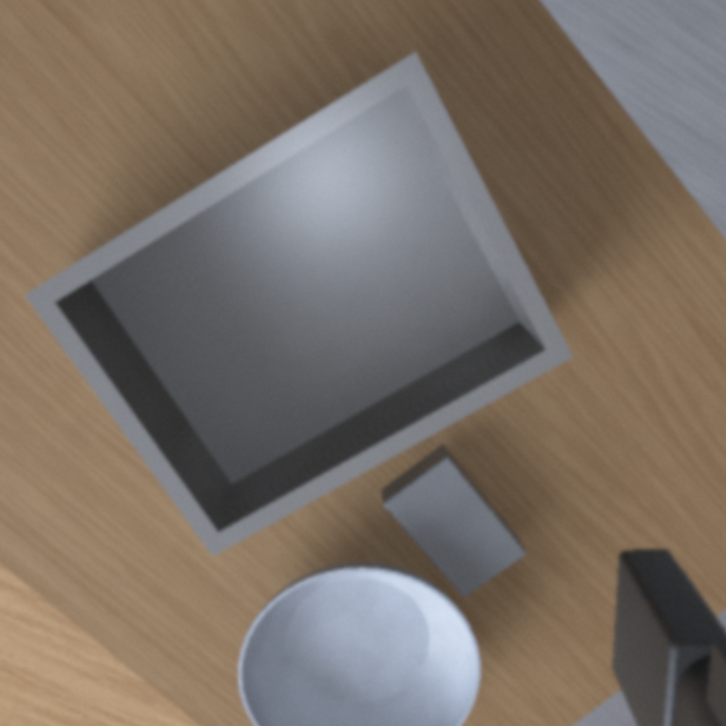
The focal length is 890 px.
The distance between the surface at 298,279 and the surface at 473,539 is 13.5 centimeters.
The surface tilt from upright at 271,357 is 90°.
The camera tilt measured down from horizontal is 75°.
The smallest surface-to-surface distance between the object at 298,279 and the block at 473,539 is 2.5 centimeters.
